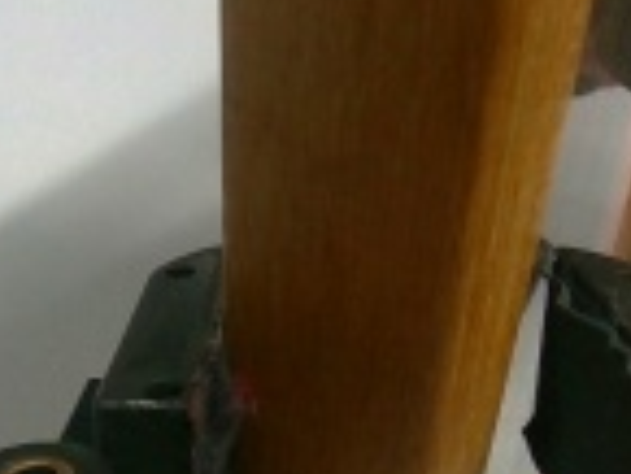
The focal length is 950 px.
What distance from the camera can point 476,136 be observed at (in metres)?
0.059

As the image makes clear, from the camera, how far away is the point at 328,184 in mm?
65

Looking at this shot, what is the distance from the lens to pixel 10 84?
248mm

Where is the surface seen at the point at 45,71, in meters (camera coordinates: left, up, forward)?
(0.073, 0.044, 0.257)

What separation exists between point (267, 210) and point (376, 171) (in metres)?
0.010

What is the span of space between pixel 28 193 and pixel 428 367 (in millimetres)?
174

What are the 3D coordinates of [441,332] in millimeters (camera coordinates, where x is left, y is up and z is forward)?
(-9, -7, 68)

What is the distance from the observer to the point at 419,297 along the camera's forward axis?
6.7 cm

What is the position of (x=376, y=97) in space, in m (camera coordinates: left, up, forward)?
(-0.004, 0.009, 0.060)

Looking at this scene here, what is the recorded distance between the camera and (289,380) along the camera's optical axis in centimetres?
7.6

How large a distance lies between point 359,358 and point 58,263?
0.155m

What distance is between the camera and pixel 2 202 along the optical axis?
0.723 ft

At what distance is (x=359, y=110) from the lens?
61 mm

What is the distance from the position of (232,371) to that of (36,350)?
128 millimetres

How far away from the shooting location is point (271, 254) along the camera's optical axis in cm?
7.1

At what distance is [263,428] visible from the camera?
8.0 centimetres
